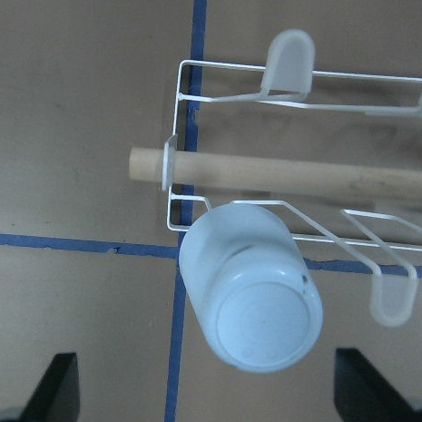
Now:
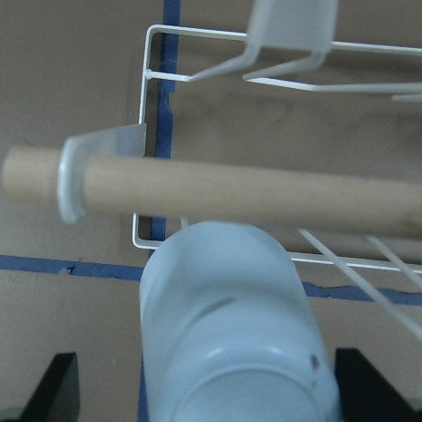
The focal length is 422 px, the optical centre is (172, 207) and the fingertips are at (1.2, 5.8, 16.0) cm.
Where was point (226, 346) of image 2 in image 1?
[249, 270]
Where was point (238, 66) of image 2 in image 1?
[254, 98]
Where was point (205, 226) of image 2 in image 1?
[230, 206]
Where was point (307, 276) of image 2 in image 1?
[304, 252]
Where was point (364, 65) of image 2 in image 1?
[342, 87]
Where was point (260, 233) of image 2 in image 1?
[266, 211]
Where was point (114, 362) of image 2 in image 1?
[150, 325]
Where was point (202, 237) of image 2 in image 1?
[228, 212]
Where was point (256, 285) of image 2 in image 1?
[267, 238]
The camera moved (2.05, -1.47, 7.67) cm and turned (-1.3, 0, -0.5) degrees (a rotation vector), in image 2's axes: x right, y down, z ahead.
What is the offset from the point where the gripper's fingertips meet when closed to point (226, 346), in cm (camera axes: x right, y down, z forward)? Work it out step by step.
Match in image 1: (249, 270)
Lens distortion: small
Corrected for the turn = (249, 270) rotated by (1.3, 0, 0.5) degrees = (248, 261)
Shift in y = 261 − 346 = -85 px
Pixels from centre = 261 − 207 = 54 px
Depth = (focal length × move down − pixels from centre × move ahead) / shift = (422 × (-1.47) − 54 × 7.67) / (-85) = (-620.34 − 414.18) / (-85) = -1034.52 / (-85) = 12.2 cm
Right of the camera = (x − centre x) × depth / focal length = (226 − 172) × 12.2 / 422 = 1.6 cm
Down from the camera = (y − centre y) × depth / focal length = (346 − 207) × 12.2 / 422 = 4.0 cm
Offset = (right, down, depth) − fingertips = (1.6, 4.0, 12.2) − (1.2, 5.8, 16.0) = (0.4, -1.8, -3.8) cm
Would closing now pinch that exact spot? no
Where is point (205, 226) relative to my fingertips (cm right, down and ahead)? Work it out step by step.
Match in image 1: (230, 206)
Lens distortion: small
Corrected for the turn = (230, 206) rotated by (1.3, 0, 0.5) degrees = (230, 197)
Shift in y = 197 − 226 = -29 px
Pixels from centre = 197 − 207 = -10 px
Depth = (focal length × move down − pixels from centre × move ahead) / shift = (422 × (-1.47) − (-10) × 7.67) / (-29) = (-620.34 − (-76.7)) / (-29) = -543.64 / (-29) = 18.7 cm
Right of the camera = (x − centre x) × depth / focal length = (205 − 172) × 18.7 / 422 = 1.5 cm
Down from the camera = (y − centre y) × depth / focal length = (226 − 207) × 18.7 / 422 = 0.8 cm
Offset = (right, down, depth) − fingertips = (1.5, 0.8, 18.7) − (1.2, 5.8, 16.0) = (0.3, -5.0, 2.7) cm
Would closing now pinch that exact spot? no
